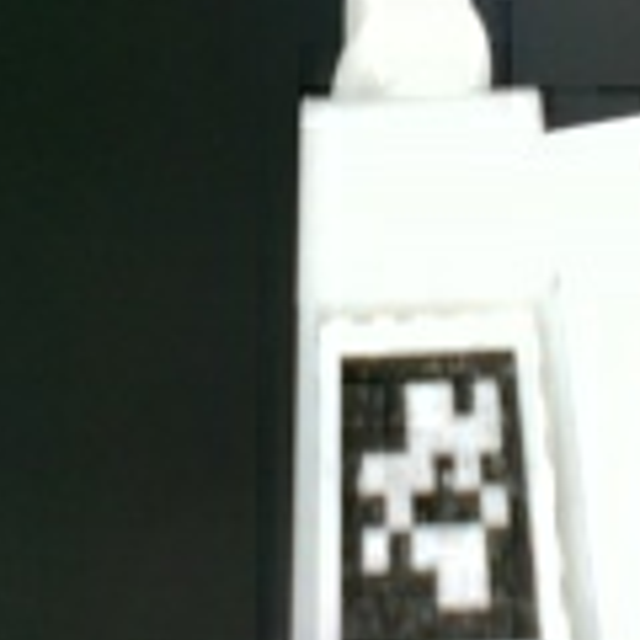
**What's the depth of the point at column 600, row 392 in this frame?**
Around 0.248 meters.

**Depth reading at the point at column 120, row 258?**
Around 0.272 meters.

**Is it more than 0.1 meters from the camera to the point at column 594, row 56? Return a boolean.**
True

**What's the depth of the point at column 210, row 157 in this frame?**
Around 0.286 meters.

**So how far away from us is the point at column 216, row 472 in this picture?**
Around 0.243 meters.

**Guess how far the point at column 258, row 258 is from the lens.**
Around 0.270 meters.

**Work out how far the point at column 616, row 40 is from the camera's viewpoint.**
Around 0.303 meters.

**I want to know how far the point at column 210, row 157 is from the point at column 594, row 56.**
Around 0.140 meters.

